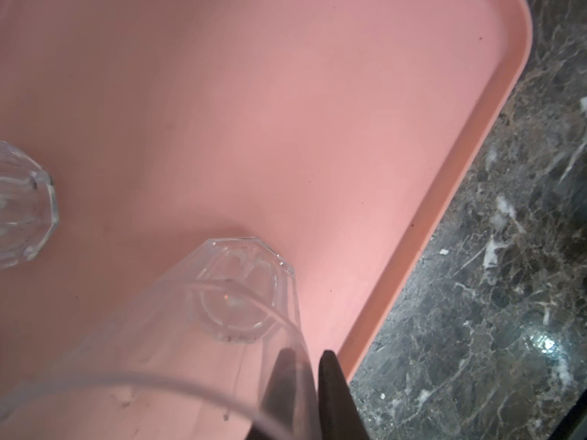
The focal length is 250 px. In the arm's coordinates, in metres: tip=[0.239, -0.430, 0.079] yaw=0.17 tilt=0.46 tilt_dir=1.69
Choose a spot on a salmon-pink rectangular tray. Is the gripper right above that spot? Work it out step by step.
Salmon-pink rectangular tray: pixel (292, 121)
Going straight down, the gripper lands at: (301, 312)
Gap right in the image ≈ -0.004 m
Gap up in the image ≈ 0.105 m
Image right, in the arm's axes = (cos(yaw), sin(yaw)) = (cos(0.17), sin(0.17)) = (0.986, 0.169)
Image up, in the arm's axes = (-sin(yaw), cos(yaw)) = (-0.169, 0.986)
Move = gap right × image right + gap up × image up = -0.004 × (0.986, 0.169) + 0.105 × (-0.169, 0.986) = (-0.022, 0.103) m
Target = tip + move = (0.239, -0.430) + (-0.022, 0.103) = (0.217, -0.327) m
Distance to move = √((-0.022)² + 0.103²) = 0.105 m
Lined up (within 0.02 m)? 0.105 ≥ 0.02, so no
